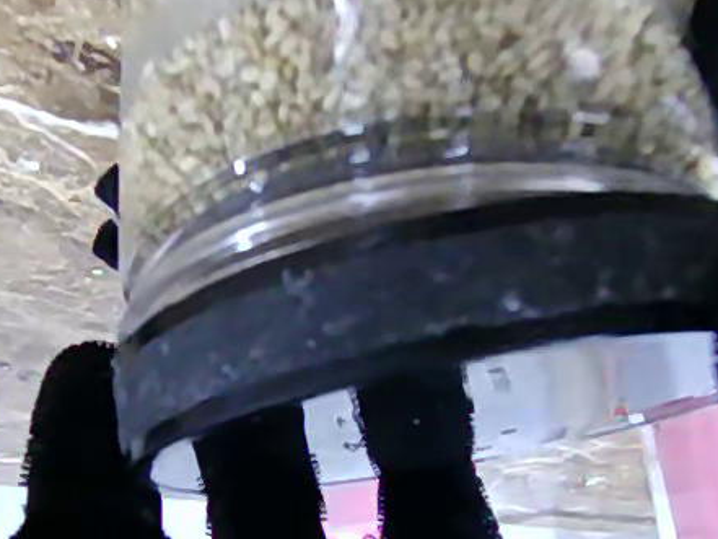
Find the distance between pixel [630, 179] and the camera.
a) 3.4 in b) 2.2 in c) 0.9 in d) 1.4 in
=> a)
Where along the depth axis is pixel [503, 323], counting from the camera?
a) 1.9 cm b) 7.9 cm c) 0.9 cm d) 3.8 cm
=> b)
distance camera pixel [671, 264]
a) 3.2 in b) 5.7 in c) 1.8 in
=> a)
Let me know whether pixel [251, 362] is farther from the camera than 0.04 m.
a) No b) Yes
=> b)
